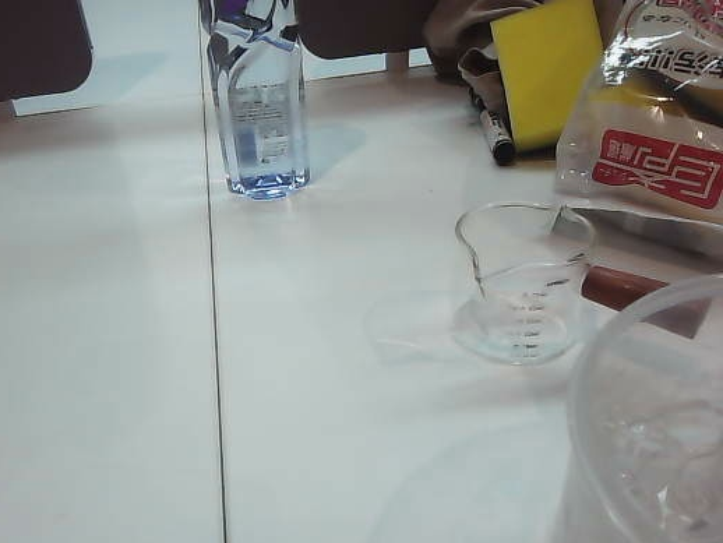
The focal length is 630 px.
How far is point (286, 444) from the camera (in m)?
0.268
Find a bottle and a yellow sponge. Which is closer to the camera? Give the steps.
Bottle: at (253, 45), depth ≈ 39.3 cm
Yellow sponge: at (547, 42), depth ≈ 45.0 cm
Comparison: 39.3 < 45.0
Answer: bottle
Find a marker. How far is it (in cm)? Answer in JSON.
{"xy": [497, 138], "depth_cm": 46.5}
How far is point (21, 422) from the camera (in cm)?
29.4
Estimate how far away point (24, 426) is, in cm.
29.2
